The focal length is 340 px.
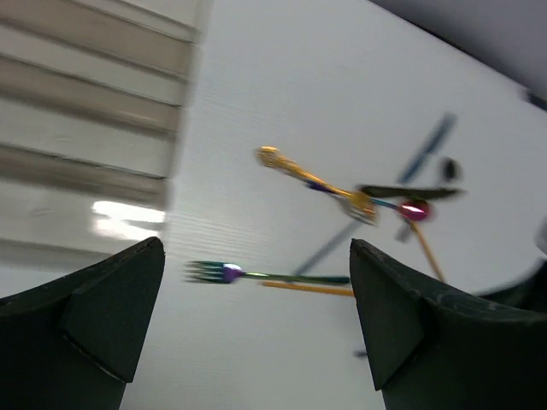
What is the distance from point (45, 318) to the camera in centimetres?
7.2

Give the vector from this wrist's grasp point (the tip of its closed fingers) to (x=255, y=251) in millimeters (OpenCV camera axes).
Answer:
(-8, 35, 253)

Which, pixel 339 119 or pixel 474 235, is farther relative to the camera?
pixel 474 235

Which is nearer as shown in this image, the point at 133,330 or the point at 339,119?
the point at 133,330

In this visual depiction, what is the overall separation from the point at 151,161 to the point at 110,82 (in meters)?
0.102

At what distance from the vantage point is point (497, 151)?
0.643m

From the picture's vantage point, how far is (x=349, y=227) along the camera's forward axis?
46.3 cm

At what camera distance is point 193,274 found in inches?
14.45

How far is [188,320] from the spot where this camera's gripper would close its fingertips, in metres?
0.242

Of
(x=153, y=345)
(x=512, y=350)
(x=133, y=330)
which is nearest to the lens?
(x=512, y=350)

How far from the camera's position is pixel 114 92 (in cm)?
37.7

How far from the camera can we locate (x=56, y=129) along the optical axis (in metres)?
0.345

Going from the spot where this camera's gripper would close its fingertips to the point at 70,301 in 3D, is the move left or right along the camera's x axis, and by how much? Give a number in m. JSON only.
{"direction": "left", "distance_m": 0.043}

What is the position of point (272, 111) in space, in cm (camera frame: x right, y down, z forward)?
(0.7, -13.2, 45.7)

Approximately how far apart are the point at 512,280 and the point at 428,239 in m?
0.198

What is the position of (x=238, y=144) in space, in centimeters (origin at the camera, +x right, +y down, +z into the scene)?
(-3.6, -8.0, 42.5)

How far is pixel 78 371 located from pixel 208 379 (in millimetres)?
299

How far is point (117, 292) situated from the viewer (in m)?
0.105

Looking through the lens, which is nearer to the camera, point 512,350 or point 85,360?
point 512,350

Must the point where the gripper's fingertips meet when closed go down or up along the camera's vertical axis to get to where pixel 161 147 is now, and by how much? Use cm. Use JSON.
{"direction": "up", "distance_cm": 8.7}

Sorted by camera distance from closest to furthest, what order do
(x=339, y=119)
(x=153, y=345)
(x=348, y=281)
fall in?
(x=153, y=345)
(x=348, y=281)
(x=339, y=119)

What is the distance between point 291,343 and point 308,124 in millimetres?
292

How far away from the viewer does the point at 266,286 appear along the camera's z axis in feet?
1.303

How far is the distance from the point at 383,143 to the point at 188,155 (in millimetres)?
306

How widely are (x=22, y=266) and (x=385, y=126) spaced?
0.509 meters

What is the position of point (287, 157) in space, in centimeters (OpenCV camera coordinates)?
(2.7, -6.8, 44.9)

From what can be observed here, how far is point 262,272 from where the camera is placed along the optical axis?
39.9 cm
